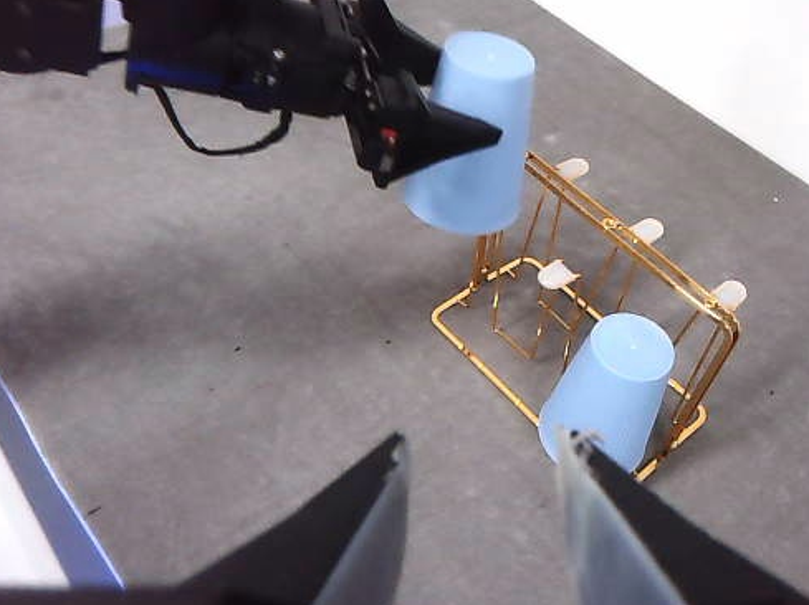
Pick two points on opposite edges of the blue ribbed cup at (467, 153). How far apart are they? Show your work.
Real size ≈ 13.1 cm
Edges: (457, 231), (484, 31)
Apparent size = sqrt((484 - 457)^2 + (231 - 31)^2) = 202 px
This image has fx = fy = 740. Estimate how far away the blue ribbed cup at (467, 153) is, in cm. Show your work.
Depth = focal length * real size / apparent size = 740 * 13.1 / 202 = 48.0 cm
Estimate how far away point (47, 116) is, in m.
0.75
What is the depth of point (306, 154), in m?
0.77
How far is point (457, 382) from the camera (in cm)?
61.9
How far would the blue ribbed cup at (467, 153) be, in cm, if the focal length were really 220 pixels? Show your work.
Depth = focal length * real size / apparent size = 220 * 13.1 / 202 = 14.3 cm
